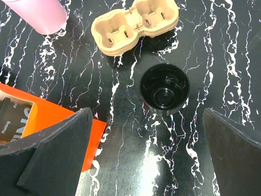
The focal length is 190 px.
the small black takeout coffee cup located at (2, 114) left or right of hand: left
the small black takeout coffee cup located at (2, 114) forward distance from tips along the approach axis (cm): 11
